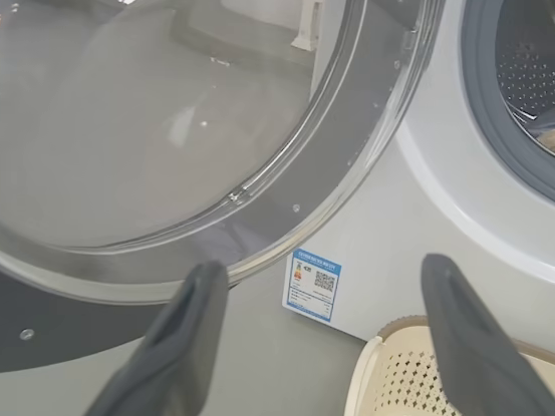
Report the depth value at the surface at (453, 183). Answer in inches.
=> around 18.1in
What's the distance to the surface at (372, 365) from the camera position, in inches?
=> around 18.6in
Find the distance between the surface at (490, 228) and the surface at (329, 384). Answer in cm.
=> around 28.0cm
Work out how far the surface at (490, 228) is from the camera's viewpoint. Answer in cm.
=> around 46.7cm
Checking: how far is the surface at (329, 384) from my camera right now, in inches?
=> around 23.8in
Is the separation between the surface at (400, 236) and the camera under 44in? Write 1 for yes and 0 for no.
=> 1
